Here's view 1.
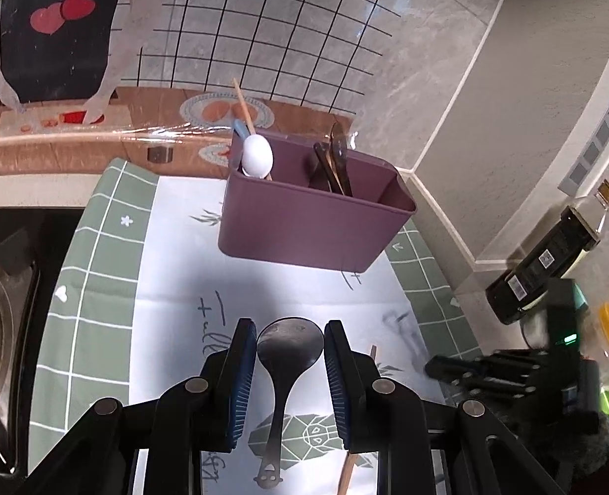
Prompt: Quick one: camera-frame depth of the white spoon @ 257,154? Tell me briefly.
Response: Roughly 266 millimetres.

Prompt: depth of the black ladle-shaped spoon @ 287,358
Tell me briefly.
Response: Maybe 119 millimetres.

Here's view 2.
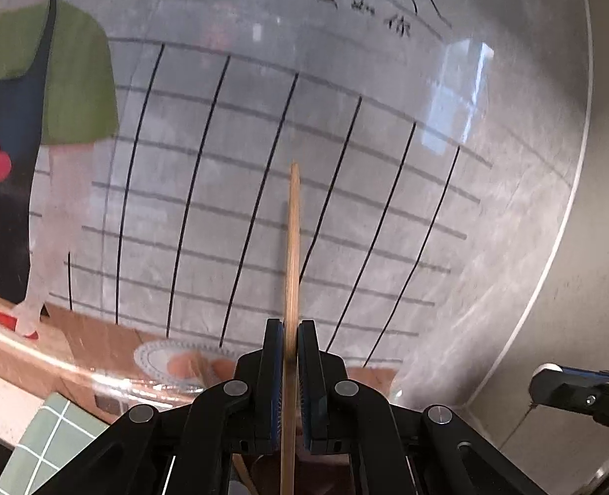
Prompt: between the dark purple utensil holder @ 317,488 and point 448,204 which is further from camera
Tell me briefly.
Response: Probably point 448,204.

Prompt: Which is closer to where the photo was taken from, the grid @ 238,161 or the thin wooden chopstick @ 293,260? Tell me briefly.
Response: The thin wooden chopstick, I think.

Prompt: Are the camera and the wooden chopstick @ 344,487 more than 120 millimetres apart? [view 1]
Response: yes

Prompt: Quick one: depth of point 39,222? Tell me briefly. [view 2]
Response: I'd say 150 millimetres.

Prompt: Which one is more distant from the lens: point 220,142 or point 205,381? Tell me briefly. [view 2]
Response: Point 205,381.

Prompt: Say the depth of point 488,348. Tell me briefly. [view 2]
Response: Approximately 276 millimetres.

